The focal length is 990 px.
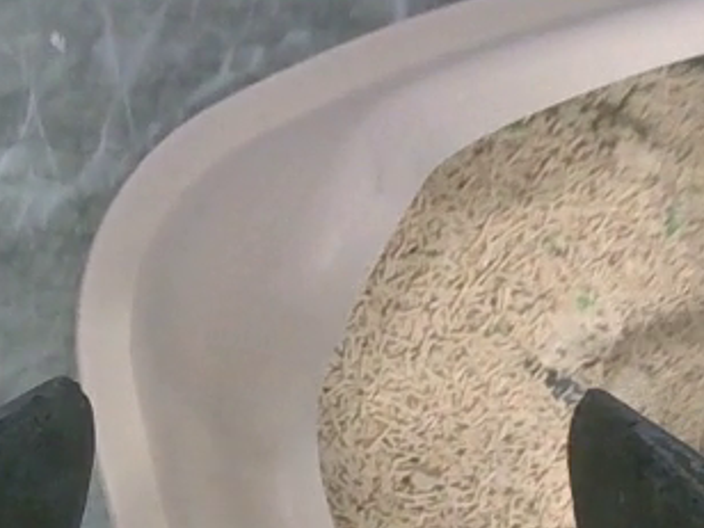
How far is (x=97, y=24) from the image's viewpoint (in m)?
0.266

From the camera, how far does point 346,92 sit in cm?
25.6

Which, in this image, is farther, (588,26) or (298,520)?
(588,26)

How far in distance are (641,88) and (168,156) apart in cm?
15.5

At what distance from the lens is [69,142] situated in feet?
0.870

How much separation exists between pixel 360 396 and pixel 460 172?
0.071 m

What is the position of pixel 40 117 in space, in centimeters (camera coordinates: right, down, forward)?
(-8.2, -3.8, 26.2)

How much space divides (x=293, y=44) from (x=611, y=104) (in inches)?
3.97

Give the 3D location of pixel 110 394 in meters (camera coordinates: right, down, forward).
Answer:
(-0.057, 0.031, 0.235)

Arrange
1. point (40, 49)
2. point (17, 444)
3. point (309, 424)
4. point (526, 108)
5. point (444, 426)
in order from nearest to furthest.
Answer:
point (17, 444)
point (309, 424)
point (526, 108)
point (40, 49)
point (444, 426)

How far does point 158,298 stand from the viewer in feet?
0.747

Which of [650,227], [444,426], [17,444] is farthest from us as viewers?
[650,227]

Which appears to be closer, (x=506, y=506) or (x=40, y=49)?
(x=40, y=49)

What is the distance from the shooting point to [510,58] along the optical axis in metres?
0.208

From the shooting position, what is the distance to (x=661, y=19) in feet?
0.705

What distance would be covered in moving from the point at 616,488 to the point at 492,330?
0.184 meters

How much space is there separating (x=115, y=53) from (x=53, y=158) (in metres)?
0.033

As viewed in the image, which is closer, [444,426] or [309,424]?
[309,424]

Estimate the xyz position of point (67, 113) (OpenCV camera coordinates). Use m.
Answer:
(-0.076, -0.040, 0.264)

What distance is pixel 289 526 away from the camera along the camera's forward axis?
0.192 metres

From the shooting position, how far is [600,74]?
8.31 inches

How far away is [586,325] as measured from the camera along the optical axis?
1.048 feet

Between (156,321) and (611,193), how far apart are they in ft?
0.517
